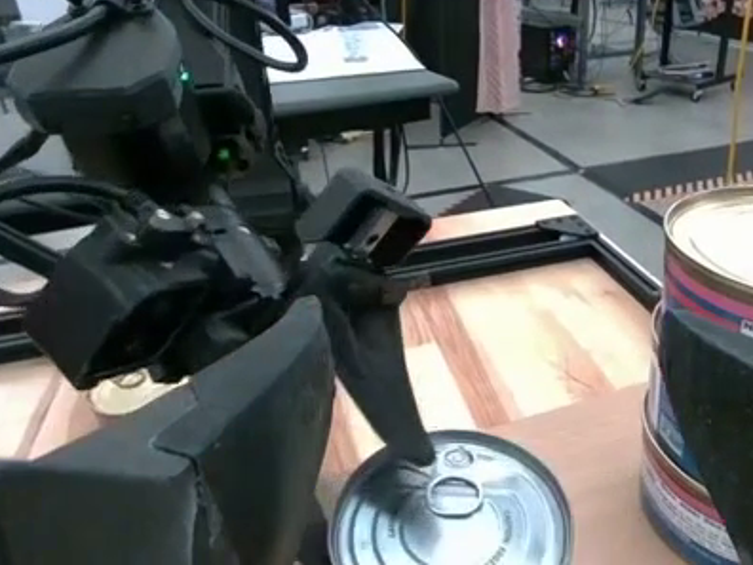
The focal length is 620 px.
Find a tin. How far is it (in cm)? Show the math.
Pixel: (472, 508)
Endpoints: (341, 498), (565, 498)
Span in pixels = 565 - 341 = 224 px
Physical span: about 7.9 cm
Depth = focal length * physical span / span in pixels = 620 * 7.9 / 224 = 21.9 cm
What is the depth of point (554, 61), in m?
4.93
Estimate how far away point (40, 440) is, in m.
0.51
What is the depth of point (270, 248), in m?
0.28
